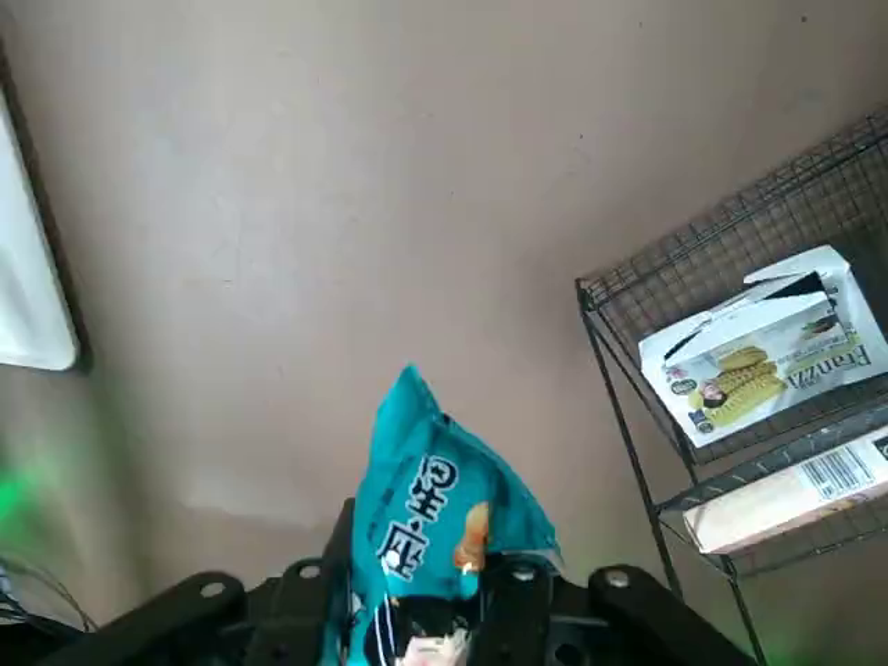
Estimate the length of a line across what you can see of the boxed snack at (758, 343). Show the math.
Physical size: about 9.8 cm
Endpoints: (738, 295), (784, 406)
Size in the image = sqrt((784 - 738)^2 + (406 - 295)^2) = 120 px
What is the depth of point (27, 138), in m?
0.488
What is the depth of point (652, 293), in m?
0.449
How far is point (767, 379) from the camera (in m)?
0.409
